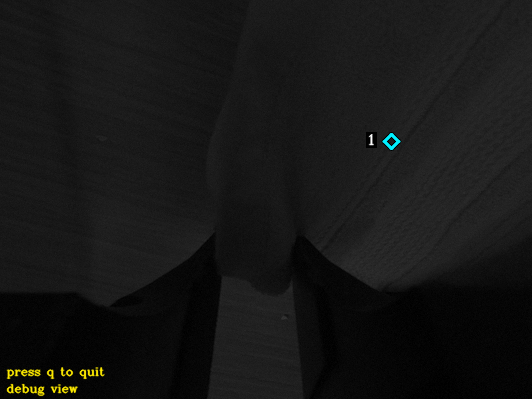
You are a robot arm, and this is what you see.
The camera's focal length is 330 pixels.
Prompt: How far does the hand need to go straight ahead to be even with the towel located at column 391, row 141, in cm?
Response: Roughly 0.8 cm.

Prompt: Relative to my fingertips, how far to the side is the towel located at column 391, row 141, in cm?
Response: Right by 4.7 cm.

